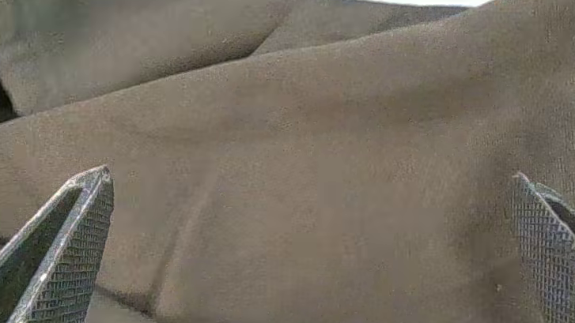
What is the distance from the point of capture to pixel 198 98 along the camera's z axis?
0.196 m

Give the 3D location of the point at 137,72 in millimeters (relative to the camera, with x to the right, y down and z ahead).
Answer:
(-66, -39, 221)

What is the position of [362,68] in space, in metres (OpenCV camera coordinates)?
(0.027, -0.033, 0.184)

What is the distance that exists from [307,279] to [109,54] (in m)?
0.133

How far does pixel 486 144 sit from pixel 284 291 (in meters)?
0.092

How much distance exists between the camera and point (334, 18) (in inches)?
8.60

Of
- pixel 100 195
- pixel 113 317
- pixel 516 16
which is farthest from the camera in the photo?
pixel 113 317

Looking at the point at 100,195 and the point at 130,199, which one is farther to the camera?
the point at 130,199

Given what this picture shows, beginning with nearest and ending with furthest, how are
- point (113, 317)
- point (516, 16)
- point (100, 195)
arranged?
point (100, 195), point (516, 16), point (113, 317)

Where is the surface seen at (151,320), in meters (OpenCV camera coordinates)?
(-0.057, 0.067, 0.207)

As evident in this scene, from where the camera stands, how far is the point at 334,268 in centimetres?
19.3

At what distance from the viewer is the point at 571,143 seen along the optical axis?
6.29 inches

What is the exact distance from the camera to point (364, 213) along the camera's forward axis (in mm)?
191

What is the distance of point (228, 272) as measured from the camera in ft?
0.662

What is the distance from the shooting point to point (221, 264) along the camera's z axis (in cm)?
20.2

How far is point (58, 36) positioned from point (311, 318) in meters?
0.170

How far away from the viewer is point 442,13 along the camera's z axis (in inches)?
8.16

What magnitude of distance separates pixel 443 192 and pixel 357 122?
0.040 meters

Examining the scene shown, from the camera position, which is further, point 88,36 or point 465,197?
point 88,36

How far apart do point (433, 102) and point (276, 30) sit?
79 mm

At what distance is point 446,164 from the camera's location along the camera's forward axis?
182 mm

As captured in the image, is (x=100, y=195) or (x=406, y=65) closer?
(x=100, y=195)

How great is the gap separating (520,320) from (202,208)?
0.121 metres
